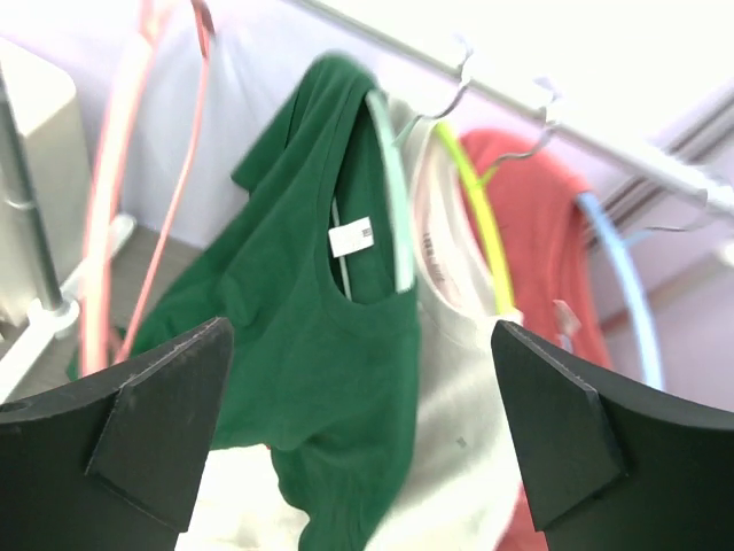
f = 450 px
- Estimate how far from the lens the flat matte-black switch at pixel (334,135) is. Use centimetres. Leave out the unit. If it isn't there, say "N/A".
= N/A
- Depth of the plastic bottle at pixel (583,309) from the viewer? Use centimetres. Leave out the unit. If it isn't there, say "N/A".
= N/A
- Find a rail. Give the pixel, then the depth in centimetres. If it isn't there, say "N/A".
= (619,161), 28.0 centimeters
